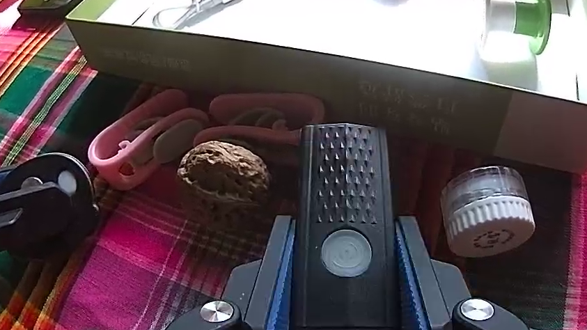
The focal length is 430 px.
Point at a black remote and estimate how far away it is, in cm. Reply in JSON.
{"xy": [343, 211], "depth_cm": 11.3}
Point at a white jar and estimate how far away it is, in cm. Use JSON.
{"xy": [485, 208], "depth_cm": 11.4}
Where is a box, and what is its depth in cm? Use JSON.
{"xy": [551, 115], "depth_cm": 12.5}
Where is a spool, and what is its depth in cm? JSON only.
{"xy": [510, 19], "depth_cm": 17.1}
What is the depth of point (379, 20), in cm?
20.8
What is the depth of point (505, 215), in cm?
11.1
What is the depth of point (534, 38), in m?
0.177
